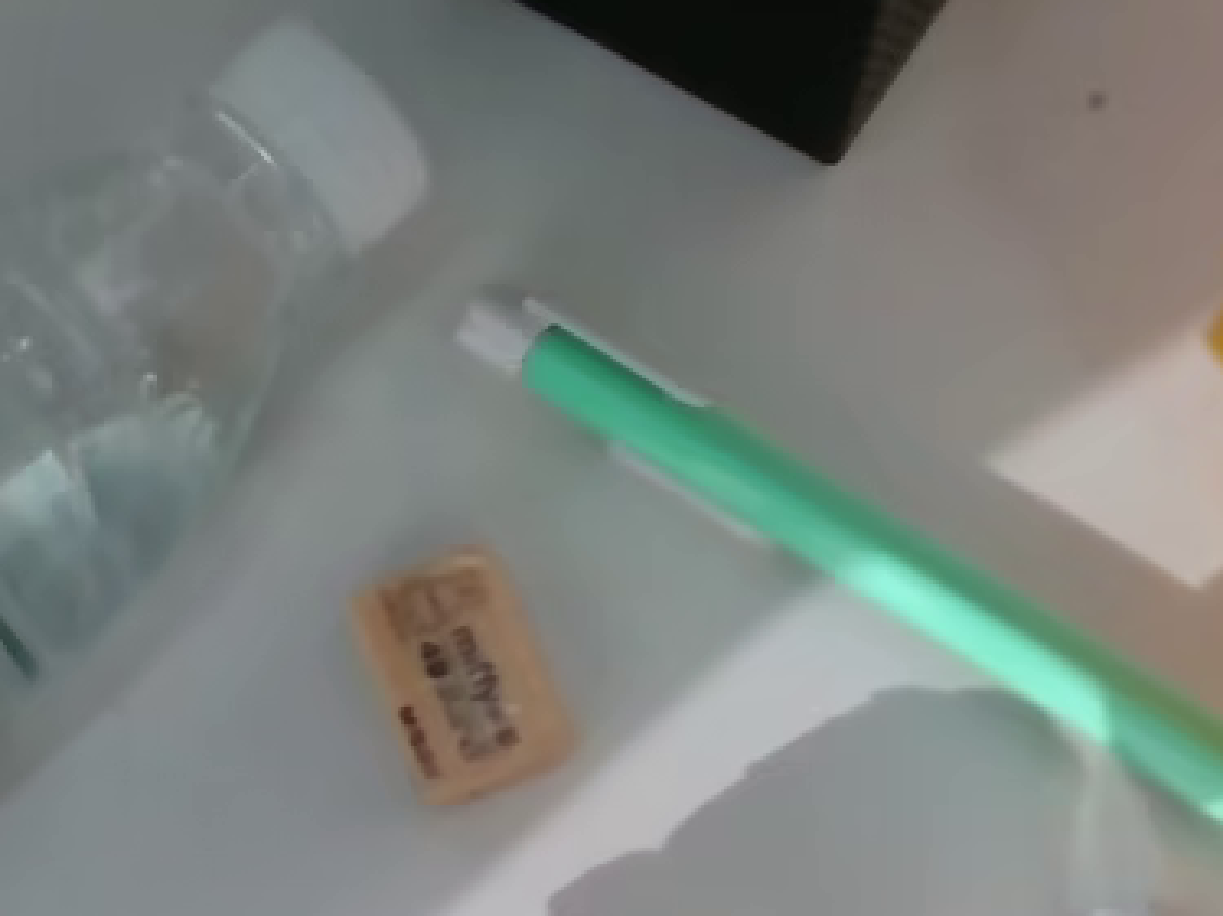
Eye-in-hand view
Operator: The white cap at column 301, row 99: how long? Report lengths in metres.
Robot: It's 0.033 metres long.
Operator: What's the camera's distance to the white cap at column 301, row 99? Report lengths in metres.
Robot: Depth: 0.277 metres.
